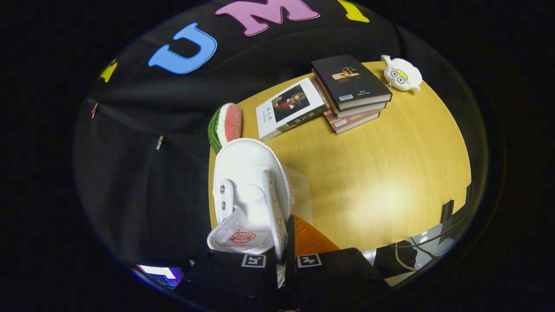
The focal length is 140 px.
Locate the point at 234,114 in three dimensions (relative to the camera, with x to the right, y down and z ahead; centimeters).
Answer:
(-20.3, -23.3, 55.4)

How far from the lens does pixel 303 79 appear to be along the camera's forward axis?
0.436m

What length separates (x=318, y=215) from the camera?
0.379 metres

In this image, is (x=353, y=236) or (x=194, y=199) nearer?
(x=353, y=236)

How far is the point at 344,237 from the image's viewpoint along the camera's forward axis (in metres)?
0.321

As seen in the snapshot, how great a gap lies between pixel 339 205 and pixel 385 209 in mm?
138

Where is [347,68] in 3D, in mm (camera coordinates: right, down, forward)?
(207, -337, 319)

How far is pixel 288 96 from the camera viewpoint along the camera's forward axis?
45.9 cm

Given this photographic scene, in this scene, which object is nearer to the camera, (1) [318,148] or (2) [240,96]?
(1) [318,148]

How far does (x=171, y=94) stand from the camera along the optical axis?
51.4 cm

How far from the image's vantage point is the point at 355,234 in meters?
0.309

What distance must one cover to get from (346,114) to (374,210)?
31.5 cm

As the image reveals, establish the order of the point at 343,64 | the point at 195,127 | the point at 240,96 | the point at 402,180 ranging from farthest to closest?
1. the point at 195,127
2. the point at 240,96
3. the point at 343,64
4. the point at 402,180

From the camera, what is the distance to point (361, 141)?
1.215ft

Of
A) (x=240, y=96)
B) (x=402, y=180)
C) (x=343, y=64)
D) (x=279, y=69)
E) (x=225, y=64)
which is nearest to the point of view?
(x=402, y=180)

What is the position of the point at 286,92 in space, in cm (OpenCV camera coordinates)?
(1.8, -29.5, 46.9)

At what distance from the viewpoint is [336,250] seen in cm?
6.5

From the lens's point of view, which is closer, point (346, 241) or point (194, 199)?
point (346, 241)

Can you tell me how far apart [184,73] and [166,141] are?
1.865 feet

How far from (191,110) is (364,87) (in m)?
0.880

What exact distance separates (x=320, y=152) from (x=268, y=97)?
1.324ft

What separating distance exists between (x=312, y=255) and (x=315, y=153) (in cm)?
38.9

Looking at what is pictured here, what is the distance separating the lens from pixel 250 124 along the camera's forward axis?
60.4 cm
